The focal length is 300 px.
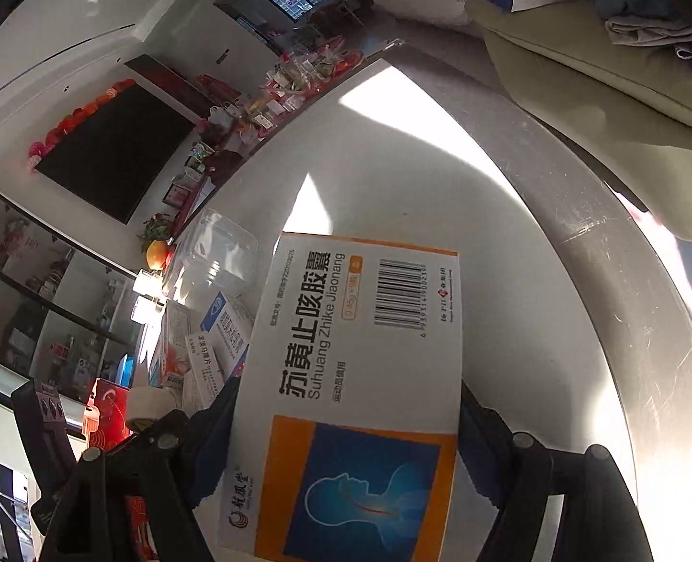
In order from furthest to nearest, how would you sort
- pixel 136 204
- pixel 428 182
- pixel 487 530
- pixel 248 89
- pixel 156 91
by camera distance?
pixel 248 89 → pixel 156 91 → pixel 136 204 → pixel 428 182 → pixel 487 530

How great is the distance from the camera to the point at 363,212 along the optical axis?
217 mm

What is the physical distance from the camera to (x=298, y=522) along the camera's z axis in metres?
0.068

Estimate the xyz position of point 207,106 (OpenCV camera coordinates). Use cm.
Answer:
(-198.3, -256.1, 339.1)

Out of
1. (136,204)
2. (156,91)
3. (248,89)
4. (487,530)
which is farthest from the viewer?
(248,89)

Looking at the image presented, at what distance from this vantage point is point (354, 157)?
0.267 metres

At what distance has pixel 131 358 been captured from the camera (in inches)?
47.74

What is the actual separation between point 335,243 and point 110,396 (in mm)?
431

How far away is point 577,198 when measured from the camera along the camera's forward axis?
0.115m

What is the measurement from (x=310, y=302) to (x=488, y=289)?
0.276 feet

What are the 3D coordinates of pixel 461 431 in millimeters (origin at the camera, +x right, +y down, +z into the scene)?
(38, 48, 82)

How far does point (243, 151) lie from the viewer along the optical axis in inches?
125.93

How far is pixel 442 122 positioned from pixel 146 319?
0.617 metres

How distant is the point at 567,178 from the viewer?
122 millimetres

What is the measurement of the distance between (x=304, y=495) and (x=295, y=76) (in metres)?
1.603

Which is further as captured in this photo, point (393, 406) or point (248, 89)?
point (248, 89)

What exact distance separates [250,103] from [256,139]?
64.3 centimetres

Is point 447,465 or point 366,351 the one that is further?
point 366,351

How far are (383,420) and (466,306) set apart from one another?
74mm

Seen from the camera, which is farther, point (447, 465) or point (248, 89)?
point (248, 89)

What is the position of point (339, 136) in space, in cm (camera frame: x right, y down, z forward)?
(-0.8, -16.8, 31.4)

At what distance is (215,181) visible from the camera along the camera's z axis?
8.161 ft

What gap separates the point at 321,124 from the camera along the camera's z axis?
375mm
